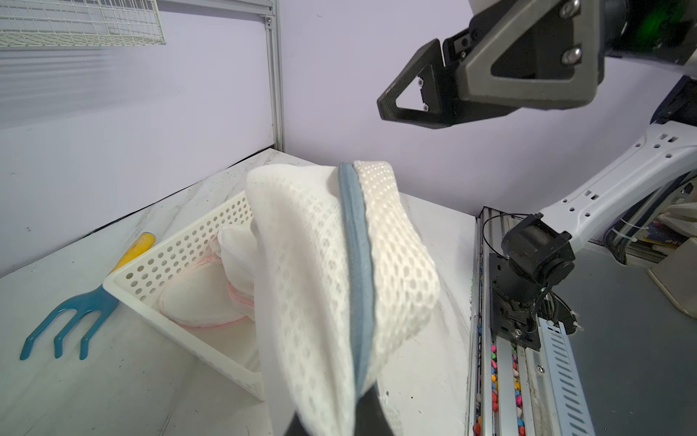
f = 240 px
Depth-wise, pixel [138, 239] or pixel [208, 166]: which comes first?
pixel [138, 239]
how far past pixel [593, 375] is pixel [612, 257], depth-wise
0.224m
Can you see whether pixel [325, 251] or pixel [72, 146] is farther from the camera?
pixel [72, 146]
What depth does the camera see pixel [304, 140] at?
0.887m
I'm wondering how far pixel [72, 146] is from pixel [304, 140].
0.586m
